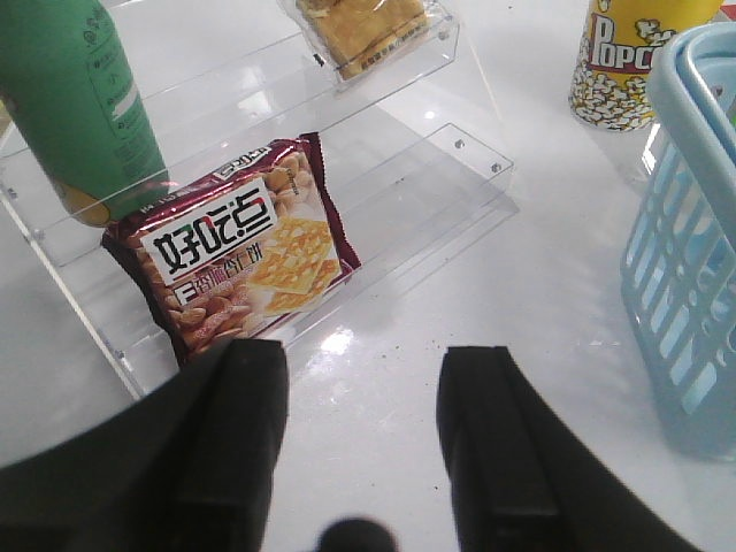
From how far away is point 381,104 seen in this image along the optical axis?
606 mm

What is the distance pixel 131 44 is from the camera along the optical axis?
2.264 ft

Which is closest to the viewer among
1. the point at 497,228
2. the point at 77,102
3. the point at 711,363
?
the point at 77,102

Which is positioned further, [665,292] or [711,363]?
[665,292]

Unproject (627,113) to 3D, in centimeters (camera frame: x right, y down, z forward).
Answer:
(24.9, -13.2, 54.7)

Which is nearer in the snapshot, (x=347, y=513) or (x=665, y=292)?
(x=347, y=513)

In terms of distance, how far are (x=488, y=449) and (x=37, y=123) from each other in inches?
11.71

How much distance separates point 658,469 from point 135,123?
1.237 feet

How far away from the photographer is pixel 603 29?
50.3 centimetres

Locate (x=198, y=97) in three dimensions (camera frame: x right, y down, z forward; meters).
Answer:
(-0.185, -0.167, 0.616)

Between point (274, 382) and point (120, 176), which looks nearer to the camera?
point (274, 382)

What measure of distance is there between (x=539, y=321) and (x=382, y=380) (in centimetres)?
12.9

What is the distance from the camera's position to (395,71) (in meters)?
0.44

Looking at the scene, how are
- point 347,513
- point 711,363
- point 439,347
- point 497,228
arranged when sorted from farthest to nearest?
point 497,228 → point 439,347 → point 347,513 → point 711,363

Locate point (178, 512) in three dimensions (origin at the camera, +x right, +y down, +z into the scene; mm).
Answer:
(-25, 35, 76)

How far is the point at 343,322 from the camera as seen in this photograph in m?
0.42

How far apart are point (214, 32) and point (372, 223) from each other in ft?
1.24

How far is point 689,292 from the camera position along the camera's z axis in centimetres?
33.2

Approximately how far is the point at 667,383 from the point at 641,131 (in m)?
0.29

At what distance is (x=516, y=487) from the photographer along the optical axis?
75 millimetres

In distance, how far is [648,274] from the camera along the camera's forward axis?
1.270 ft

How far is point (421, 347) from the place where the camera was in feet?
1.35
